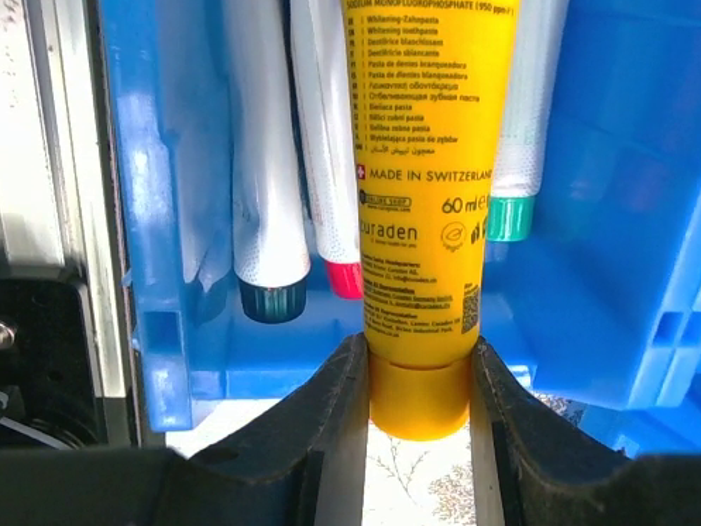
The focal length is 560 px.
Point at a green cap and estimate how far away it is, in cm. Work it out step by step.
Location: (511, 216)
Opposite edges: (510, 198), (510, 241)
Size in the image = 241 − 198 = 43 px
True size ≈ 1.8 cm
Distance from the camera = focal length × true size ÷ size in the image = 560 × 1.8 ÷ 43 = 23.4 cm
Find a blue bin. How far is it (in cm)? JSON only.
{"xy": [693, 40], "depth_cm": 14.5}
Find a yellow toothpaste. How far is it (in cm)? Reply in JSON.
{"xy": [429, 6], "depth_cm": 10.0}
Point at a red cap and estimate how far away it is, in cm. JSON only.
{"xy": [344, 277], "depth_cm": 22.6}
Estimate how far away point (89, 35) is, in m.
0.197
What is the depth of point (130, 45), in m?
0.105
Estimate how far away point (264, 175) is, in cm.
19.7
